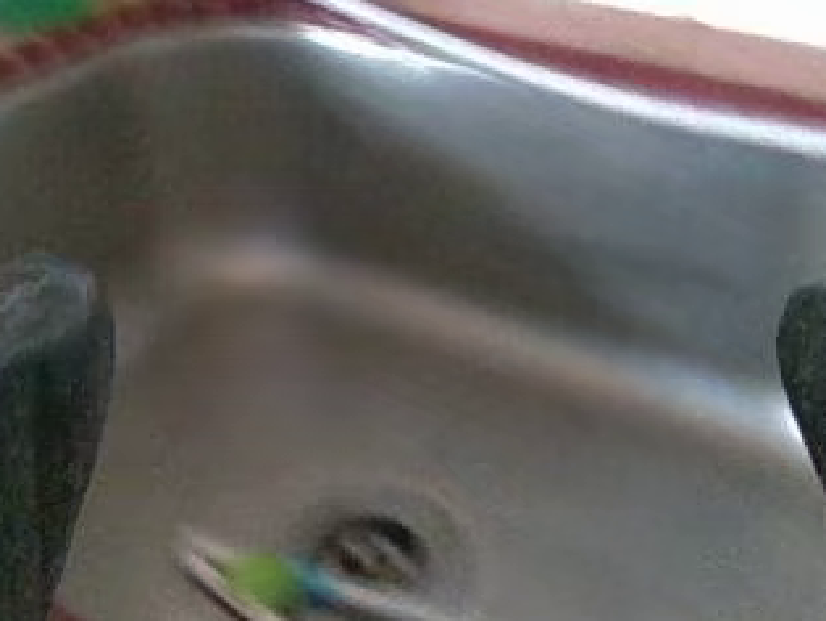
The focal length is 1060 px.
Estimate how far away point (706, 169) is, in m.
0.418
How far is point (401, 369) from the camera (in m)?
0.516
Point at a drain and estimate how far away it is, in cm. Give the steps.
Position in the image: (369, 548)
Endpoints: (325, 532), (430, 567)
Size in the image = sqrt((430 - 325)**2 + (567 - 532)**2) = 111 px
Physical size ~ 4.6 cm
Depth = focal length * physical size / size in the image = 1060 * 4.6 / 111 = 43.9 cm
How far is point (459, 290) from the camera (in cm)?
51.6
